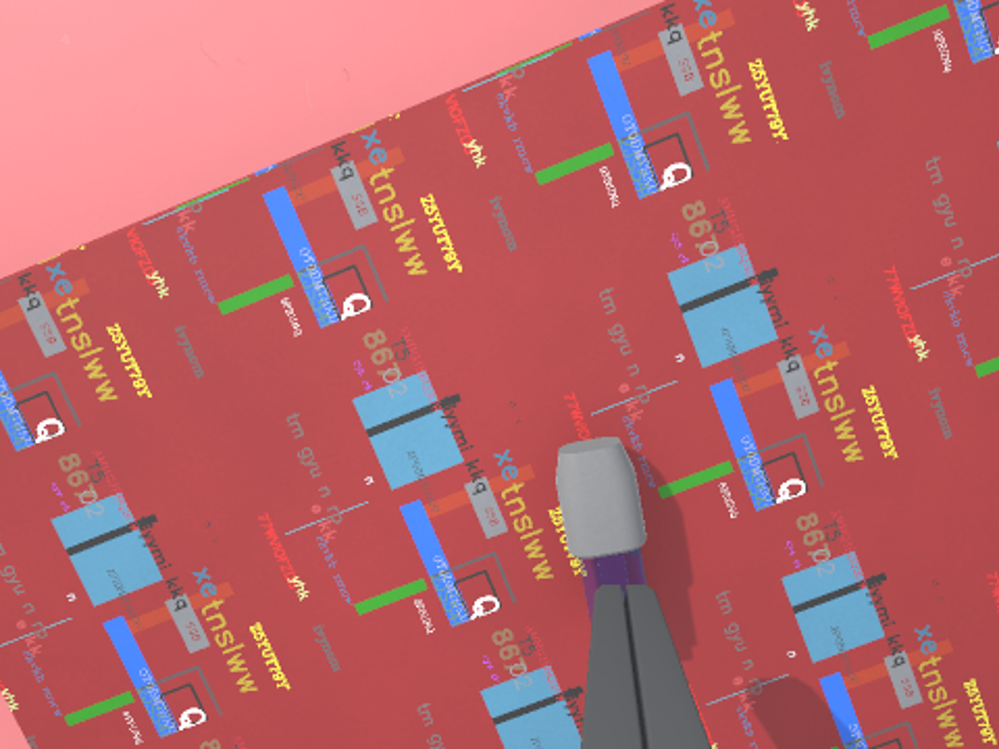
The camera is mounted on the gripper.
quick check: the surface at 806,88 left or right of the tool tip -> right
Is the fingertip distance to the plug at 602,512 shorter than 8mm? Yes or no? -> no
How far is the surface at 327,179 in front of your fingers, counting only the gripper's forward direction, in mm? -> 57mm
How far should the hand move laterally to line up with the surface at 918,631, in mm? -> right by 63mm
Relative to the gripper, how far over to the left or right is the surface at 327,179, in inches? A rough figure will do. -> left by 2in
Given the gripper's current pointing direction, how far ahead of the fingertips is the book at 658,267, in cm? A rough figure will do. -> 5cm
